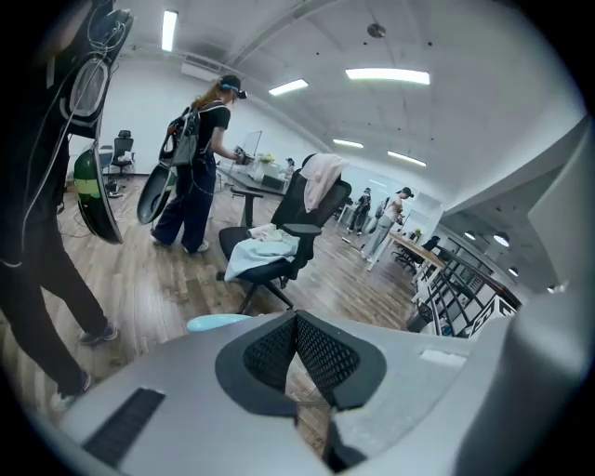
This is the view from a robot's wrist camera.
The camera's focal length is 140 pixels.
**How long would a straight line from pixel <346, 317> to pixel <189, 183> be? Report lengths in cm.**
~179.9 cm.

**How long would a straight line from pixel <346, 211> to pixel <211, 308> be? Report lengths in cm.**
~546.8 cm.

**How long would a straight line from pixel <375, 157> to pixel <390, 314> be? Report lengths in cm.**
~554.3 cm.

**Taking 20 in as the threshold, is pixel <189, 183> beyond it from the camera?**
Yes.

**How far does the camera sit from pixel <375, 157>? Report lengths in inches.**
~179.6 in.

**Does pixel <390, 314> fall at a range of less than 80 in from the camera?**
Yes.

